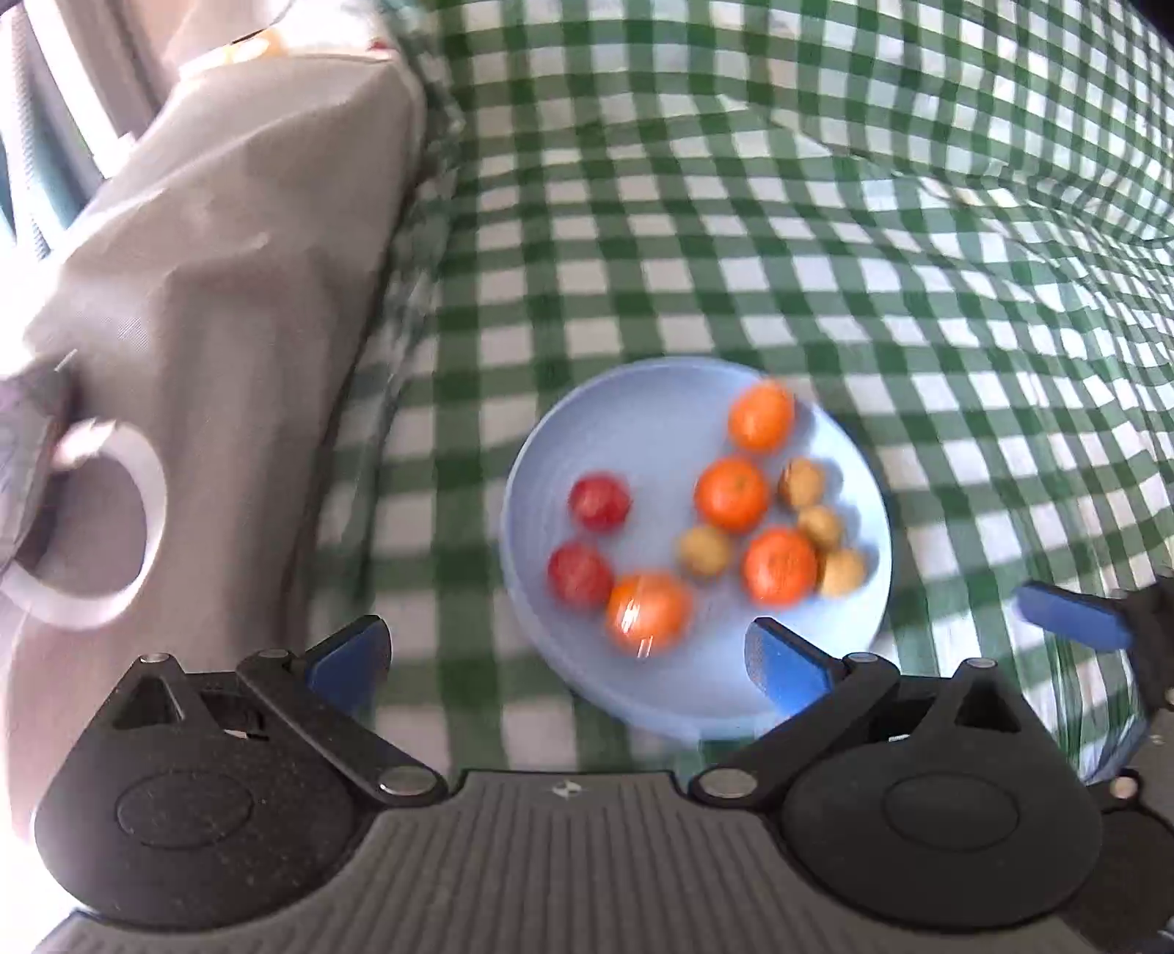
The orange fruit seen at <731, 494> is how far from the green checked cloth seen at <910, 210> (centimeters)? 40.0 cm
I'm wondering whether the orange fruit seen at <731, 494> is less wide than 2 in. yes
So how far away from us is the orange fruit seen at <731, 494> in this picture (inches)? 9.9 in
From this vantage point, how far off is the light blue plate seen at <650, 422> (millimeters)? 294 mm
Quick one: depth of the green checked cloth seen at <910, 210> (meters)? 0.402 m
